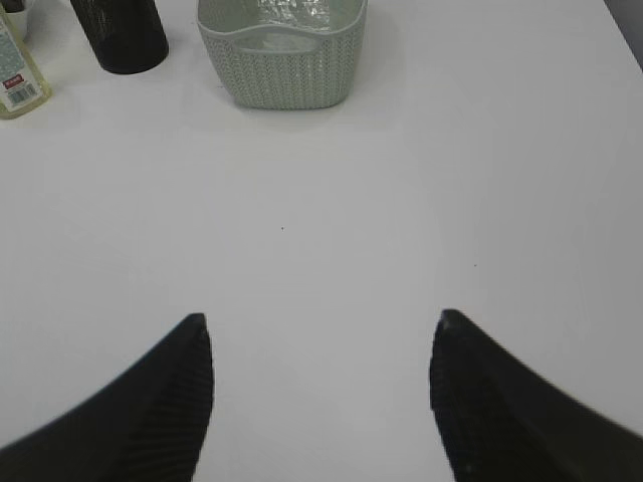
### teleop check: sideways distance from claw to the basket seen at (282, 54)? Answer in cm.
About 2.5 cm to the left.

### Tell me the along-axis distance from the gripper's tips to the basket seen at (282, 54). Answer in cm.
Approximately 35.1 cm.

